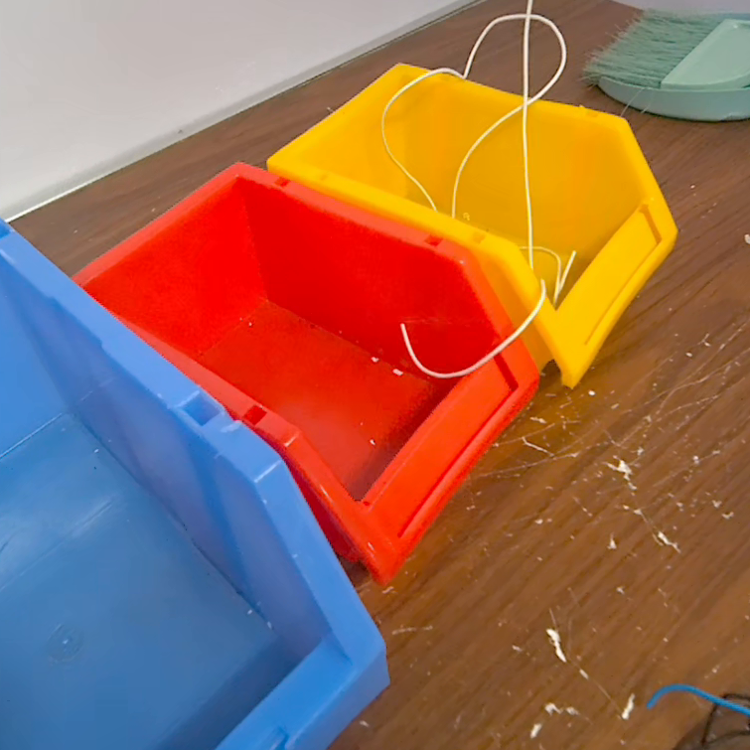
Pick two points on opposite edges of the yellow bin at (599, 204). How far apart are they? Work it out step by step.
Actual span: about 18.7 cm
Opposite edges: (368, 87), (641, 285)
Apparent span = sqrt((641 - 368)^2 + (285 - 87)^2) = 337 px
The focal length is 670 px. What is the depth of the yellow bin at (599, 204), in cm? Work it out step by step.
Distance from the camera = focal length * actual span / apparent span = 670 * 18.7 / 337 = 37.2 cm
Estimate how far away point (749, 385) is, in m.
0.332
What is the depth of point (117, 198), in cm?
48.9
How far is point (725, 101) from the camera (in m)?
0.474
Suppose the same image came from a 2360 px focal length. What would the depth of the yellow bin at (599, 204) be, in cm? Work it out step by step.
Distance from the camera = focal length * actual span / apparent span = 2360 * 18.7 / 337 = 131.0 cm
